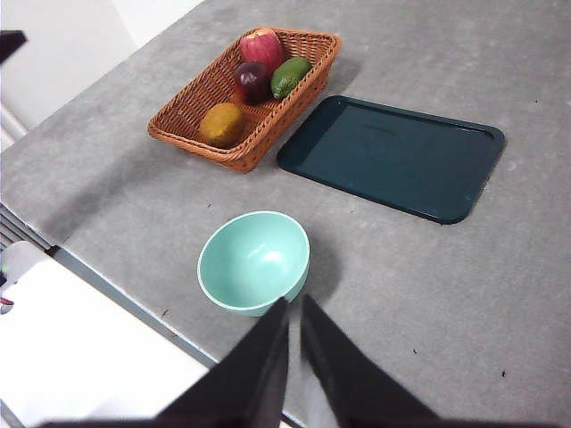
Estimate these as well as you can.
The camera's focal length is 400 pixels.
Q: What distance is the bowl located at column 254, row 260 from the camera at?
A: Its depth is about 0.454 metres.
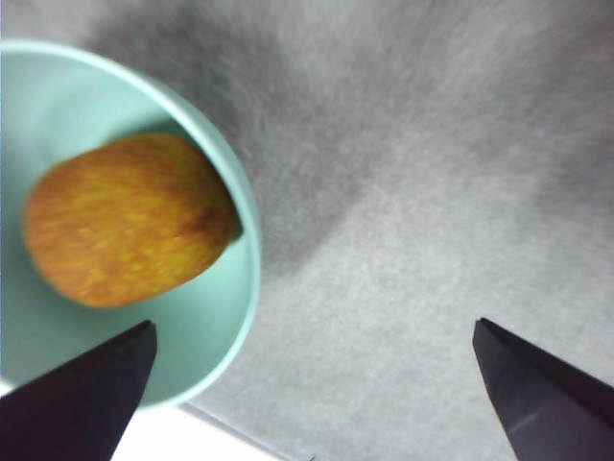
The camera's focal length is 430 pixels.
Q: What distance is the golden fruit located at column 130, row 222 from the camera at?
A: Its depth is about 0.136 metres.
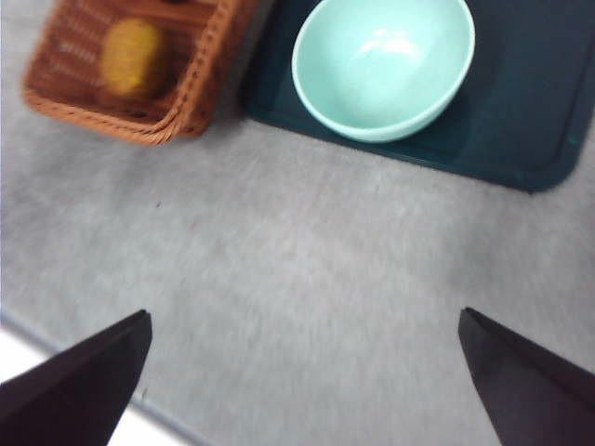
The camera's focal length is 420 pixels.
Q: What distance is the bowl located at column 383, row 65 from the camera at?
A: Its depth is about 0.330 metres.
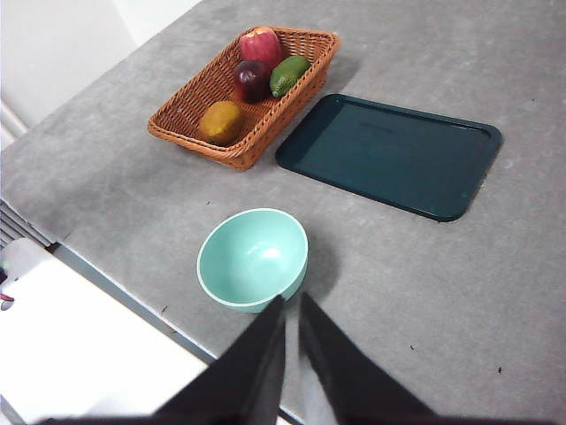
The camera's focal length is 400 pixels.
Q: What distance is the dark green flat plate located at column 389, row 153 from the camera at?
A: Its depth is about 0.529 metres.
